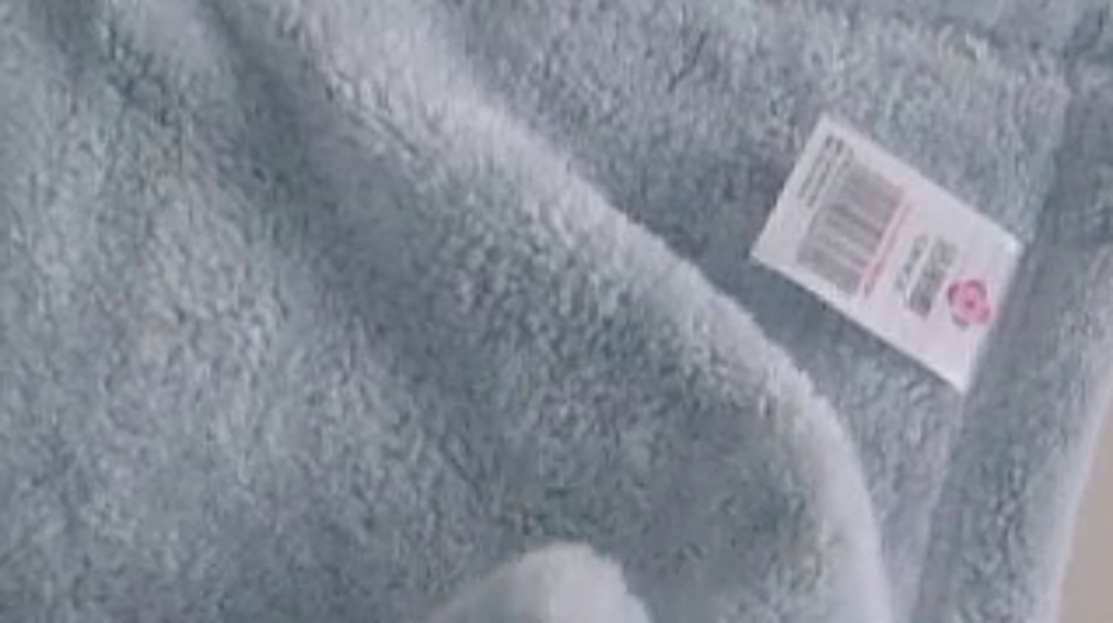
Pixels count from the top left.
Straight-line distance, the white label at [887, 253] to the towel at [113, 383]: 14.0cm.
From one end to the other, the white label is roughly 4.6cm.
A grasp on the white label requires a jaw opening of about 3.0cm.
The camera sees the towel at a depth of 29.9cm.
